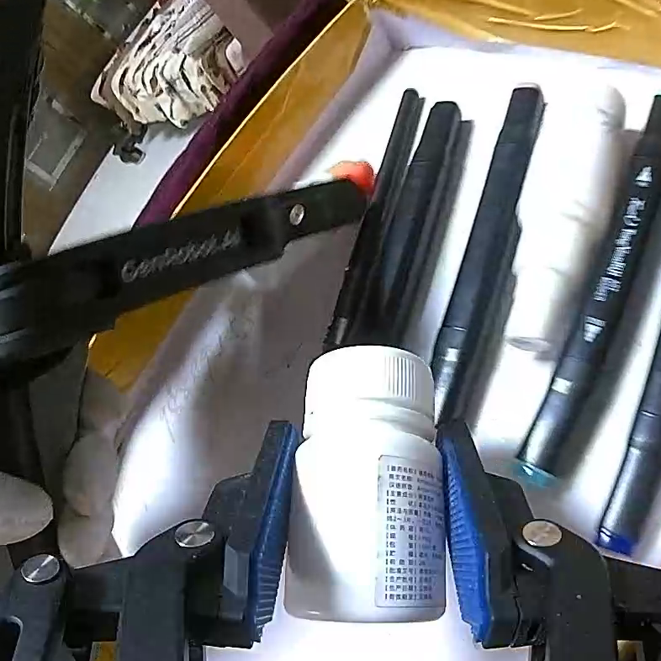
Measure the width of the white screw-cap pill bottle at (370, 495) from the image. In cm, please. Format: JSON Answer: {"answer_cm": 3.1}
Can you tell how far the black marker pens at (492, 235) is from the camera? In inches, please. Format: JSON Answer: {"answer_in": 6.4}
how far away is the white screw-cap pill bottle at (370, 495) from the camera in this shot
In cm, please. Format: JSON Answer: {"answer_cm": 9.7}
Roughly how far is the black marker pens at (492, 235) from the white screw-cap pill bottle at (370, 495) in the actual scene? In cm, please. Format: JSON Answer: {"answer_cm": 9.9}
